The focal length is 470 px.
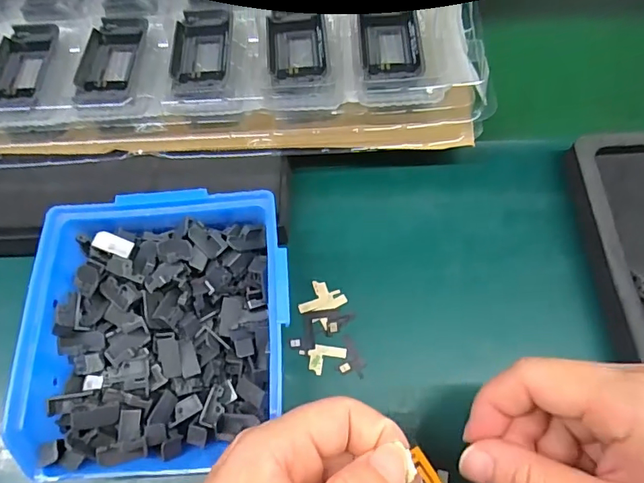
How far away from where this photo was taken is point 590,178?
0.291 meters

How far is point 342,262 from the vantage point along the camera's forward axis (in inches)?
11.73

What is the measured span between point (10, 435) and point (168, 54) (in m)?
0.230

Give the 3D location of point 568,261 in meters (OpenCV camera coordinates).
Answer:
(0.149, 0.012, 0.288)

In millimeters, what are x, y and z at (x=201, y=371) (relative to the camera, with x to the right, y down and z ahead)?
(-64, 69, 250)

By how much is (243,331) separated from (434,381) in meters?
0.111

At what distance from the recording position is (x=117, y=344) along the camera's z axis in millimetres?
244

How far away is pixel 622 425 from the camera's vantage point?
158mm

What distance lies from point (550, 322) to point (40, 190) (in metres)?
0.320

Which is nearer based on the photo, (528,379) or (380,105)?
(528,379)

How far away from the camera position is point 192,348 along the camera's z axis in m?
0.251

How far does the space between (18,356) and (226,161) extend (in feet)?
0.510

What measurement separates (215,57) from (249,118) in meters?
0.055

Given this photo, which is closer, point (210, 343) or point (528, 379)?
point (528, 379)

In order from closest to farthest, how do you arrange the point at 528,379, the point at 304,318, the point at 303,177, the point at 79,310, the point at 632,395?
the point at 632,395
the point at 528,379
the point at 79,310
the point at 304,318
the point at 303,177

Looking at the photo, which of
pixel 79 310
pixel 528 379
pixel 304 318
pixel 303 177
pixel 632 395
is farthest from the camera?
pixel 303 177

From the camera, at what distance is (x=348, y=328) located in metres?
0.280

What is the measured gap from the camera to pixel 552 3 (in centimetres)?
60.0

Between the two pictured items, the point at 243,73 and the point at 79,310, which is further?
the point at 243,73

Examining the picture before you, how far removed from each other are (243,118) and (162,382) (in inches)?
6.16

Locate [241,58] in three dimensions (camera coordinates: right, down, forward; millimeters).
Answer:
(-51, -116, 301)

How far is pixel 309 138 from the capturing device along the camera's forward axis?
0.294m

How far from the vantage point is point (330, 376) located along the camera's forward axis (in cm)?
27.0
